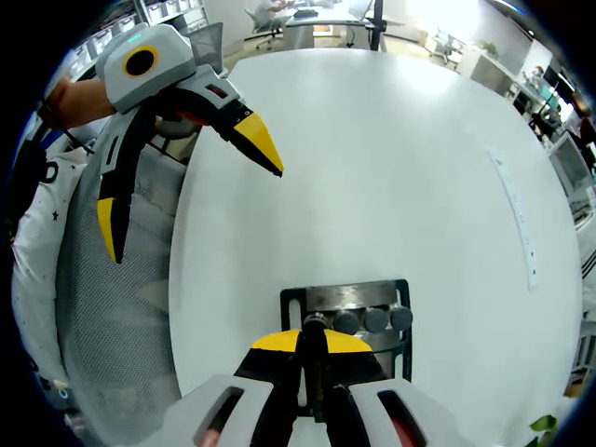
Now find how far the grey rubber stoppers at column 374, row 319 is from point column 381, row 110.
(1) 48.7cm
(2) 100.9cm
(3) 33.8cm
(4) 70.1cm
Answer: 3
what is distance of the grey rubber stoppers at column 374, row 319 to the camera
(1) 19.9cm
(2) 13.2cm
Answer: 2
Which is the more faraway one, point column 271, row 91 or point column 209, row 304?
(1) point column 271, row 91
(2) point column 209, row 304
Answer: 1
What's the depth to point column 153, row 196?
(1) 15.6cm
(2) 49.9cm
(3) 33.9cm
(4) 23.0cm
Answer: 4
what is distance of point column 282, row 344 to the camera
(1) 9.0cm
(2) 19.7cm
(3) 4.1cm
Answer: 1
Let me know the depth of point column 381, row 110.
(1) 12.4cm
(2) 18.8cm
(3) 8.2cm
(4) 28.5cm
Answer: 4
